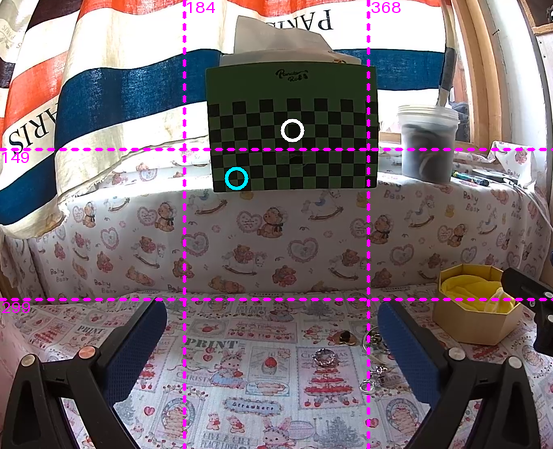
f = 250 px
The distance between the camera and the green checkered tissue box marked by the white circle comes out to 23 cm.
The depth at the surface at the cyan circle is 25 cm.
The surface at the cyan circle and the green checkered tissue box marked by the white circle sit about 7 cm from each other.
